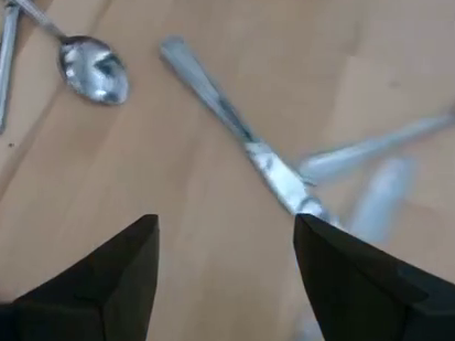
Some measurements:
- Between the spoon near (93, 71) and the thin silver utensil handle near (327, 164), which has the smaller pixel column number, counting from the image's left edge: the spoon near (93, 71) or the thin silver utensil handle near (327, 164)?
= the spoon
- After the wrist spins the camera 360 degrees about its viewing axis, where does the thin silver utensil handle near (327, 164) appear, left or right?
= right
